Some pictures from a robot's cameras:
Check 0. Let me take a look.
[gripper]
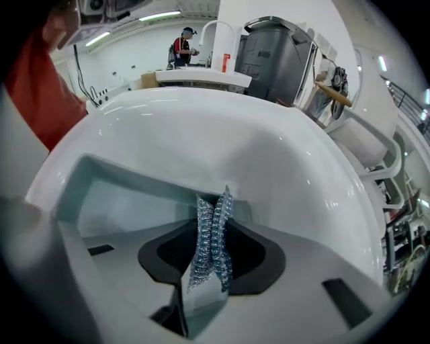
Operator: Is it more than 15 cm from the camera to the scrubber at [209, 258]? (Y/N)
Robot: N
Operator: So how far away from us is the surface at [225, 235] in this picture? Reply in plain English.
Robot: 8.8 cm or so.
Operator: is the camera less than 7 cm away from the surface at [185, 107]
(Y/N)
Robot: N
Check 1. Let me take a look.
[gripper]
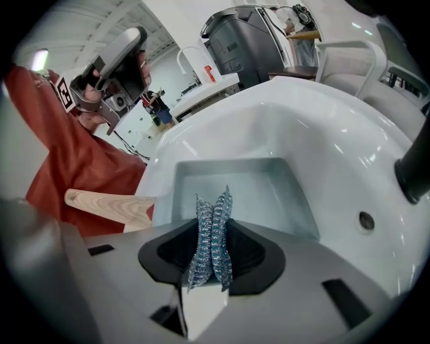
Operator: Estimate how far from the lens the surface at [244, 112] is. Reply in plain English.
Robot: Estimated at 19.9 cm.
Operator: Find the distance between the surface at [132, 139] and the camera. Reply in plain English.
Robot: The camera is 342.3 cm from the surface at [132, 139].
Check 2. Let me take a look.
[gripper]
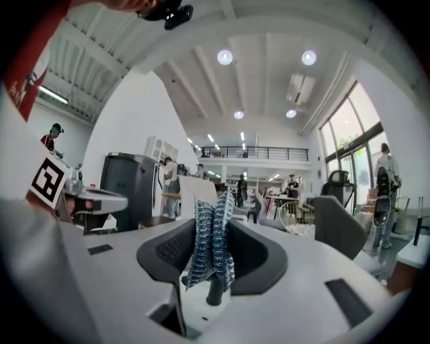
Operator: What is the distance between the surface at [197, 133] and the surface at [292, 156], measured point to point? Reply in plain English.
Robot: That's roughly 604.0 cm.
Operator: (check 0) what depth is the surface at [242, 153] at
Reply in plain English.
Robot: Estimated at 13.9 cm.
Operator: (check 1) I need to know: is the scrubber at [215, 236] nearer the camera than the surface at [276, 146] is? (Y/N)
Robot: Y
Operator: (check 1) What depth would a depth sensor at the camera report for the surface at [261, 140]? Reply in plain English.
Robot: It's 21.5 cm away.
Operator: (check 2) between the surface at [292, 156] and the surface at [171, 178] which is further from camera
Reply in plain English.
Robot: It would be the surface at [292, 156].
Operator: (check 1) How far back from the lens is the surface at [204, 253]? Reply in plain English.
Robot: 8.0 cm, roughly.
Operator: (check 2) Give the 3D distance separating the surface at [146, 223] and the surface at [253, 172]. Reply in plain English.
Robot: About 588.4 cm, straight-line.
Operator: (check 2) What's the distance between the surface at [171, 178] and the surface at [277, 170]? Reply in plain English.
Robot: Somewhere around 553.0 cm.
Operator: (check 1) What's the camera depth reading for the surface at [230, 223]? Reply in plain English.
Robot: I'd say 8.8 cm.
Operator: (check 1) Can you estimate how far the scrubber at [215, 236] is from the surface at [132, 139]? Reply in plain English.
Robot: Around 498.8 cm.
